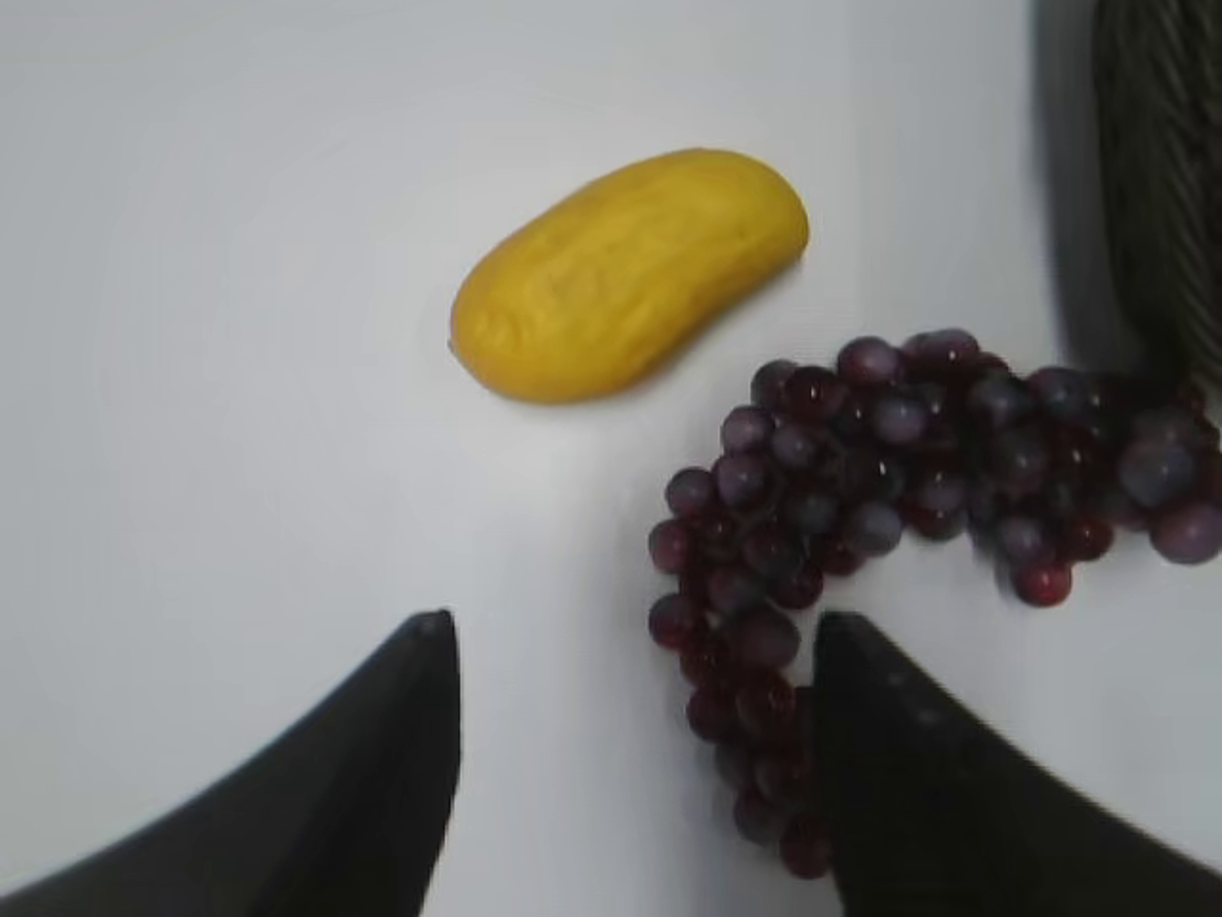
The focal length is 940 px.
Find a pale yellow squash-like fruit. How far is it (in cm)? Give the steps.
Pixel: (629, 274)
Edges: (478, 381), (767, 164)
Apparent span = sqrt((767 - 478)**2 + (381 - 164)**2) = 361 px
Actual span ~ 11.5 cm
Depth = focal length * actual span / apparent span = 940 * 11.5 / 361 = 29.9 cm
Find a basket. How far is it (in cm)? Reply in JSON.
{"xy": [1158, 174], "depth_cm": 26.8}
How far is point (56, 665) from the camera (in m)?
0.325
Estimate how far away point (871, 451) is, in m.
0.297
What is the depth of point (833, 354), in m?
0.337
